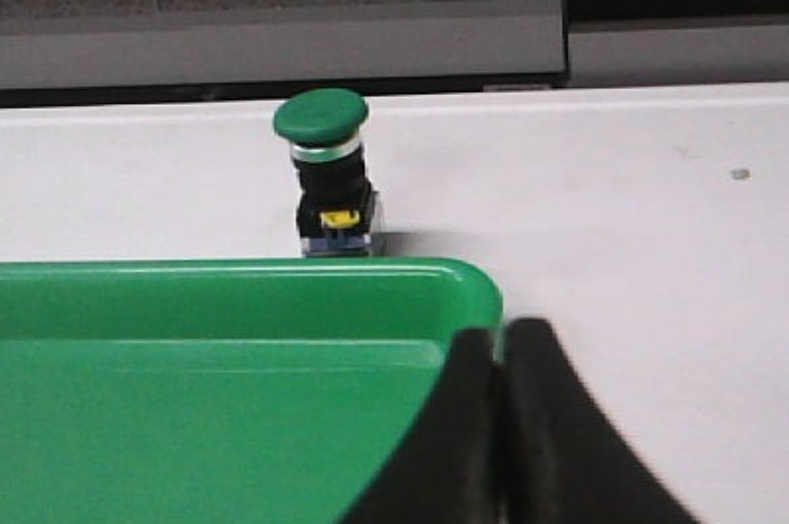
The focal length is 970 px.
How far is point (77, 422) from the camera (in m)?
0.36
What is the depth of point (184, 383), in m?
0.37
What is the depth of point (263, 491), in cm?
32.3
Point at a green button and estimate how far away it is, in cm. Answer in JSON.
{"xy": [322, 117], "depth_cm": 38.7}
